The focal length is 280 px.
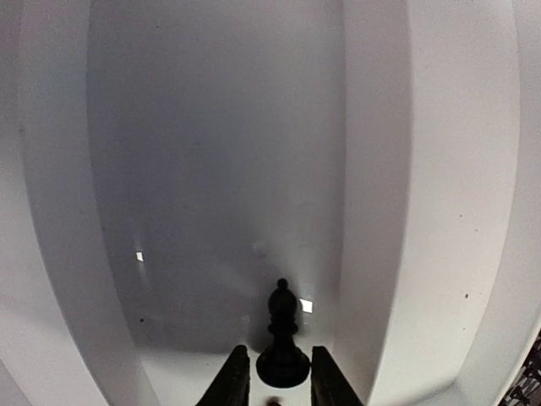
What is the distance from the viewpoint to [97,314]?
0.219 feet

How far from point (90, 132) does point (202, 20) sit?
0.147 ft

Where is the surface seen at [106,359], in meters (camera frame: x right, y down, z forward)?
(-0.051, 0.044, 0.066)

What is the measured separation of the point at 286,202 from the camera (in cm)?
8.6

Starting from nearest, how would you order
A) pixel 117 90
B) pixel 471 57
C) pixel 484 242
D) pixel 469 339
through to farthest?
1. pixel 117 90
2. pixel 471 57
3. pixel 484 242
4. pixel 469 339

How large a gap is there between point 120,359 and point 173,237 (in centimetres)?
4.6

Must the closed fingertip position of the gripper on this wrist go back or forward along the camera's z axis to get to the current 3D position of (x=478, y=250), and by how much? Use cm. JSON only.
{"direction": "forward", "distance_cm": 2.1}

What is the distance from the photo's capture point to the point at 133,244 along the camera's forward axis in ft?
0.258

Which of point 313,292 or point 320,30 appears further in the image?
point 313,292

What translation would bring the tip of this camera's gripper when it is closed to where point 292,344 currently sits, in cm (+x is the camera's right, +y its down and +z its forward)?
(0.3, -1.0, -0.9)

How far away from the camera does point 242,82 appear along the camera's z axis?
0.241 feet

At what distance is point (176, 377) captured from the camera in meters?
0.096

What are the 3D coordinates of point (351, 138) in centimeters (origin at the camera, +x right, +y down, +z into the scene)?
(2.3, -2.3, 8.5)

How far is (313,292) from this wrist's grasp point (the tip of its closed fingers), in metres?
0.027

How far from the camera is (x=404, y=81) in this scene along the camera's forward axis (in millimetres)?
83

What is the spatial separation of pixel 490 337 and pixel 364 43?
0.545 feet

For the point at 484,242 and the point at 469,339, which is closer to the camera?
the point at 484,242

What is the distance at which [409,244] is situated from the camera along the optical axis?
101mm

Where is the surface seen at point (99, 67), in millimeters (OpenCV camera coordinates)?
(-51, -41, 63)

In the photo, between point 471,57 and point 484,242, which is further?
point 484,242

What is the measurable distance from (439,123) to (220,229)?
86 mm

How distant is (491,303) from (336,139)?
5.30 inches

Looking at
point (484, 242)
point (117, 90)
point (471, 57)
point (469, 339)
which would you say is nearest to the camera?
point (117, 90)

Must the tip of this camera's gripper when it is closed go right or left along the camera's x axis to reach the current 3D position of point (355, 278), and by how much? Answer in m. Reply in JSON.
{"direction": "right", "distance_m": 0.027}

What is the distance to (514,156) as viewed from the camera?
10.5 cm

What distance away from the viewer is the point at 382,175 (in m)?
0.090

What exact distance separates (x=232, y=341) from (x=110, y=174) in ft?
0.230
